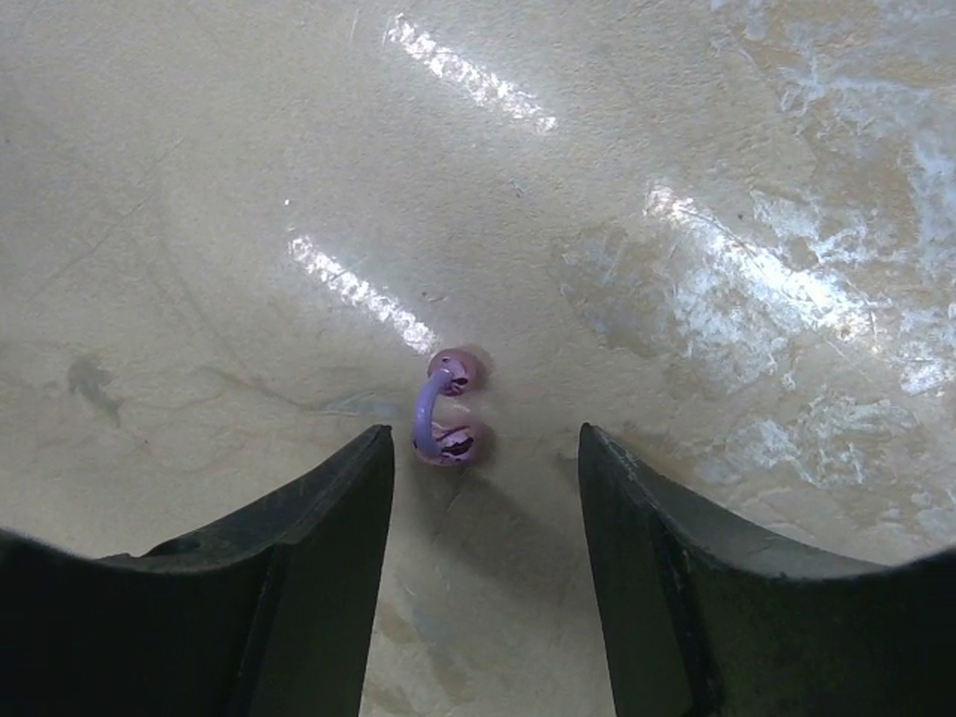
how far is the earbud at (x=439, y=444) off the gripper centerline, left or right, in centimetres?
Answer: left by 1.2 cm
